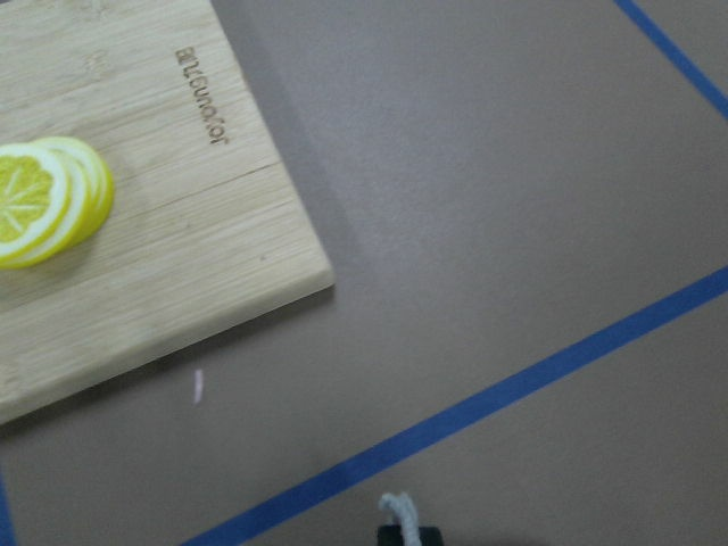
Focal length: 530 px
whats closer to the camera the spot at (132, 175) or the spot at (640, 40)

the spot at (132, 175)

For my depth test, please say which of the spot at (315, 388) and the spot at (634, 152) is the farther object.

the spot at (634, 152)

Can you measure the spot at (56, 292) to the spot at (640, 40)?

33.0 cm

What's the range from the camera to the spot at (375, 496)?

20.9 cm

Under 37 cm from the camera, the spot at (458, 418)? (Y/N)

Y

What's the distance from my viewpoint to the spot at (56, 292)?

23.0 cm

